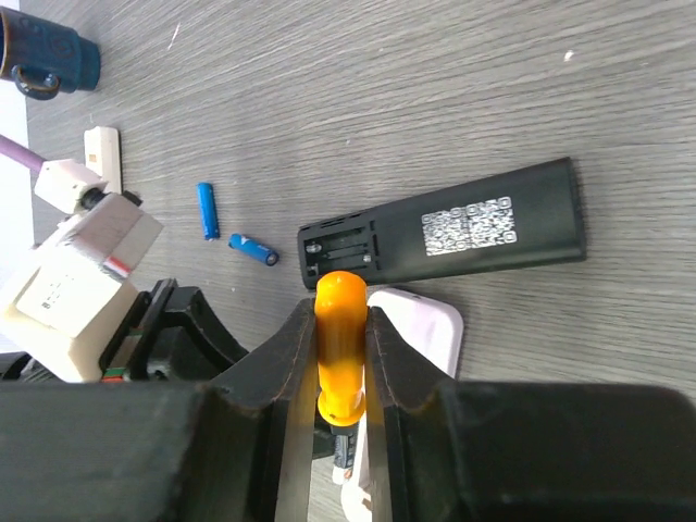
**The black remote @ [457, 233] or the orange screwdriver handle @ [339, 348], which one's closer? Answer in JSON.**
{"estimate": "orange screwdriver handle"}

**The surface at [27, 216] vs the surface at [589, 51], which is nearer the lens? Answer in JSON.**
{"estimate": "surface at [589, 51]"}

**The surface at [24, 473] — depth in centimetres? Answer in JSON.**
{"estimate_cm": 3.0}

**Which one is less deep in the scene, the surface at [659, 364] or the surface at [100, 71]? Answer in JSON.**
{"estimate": "surface at [659, 364]"}

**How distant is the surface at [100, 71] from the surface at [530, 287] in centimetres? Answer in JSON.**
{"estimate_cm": 47.1}

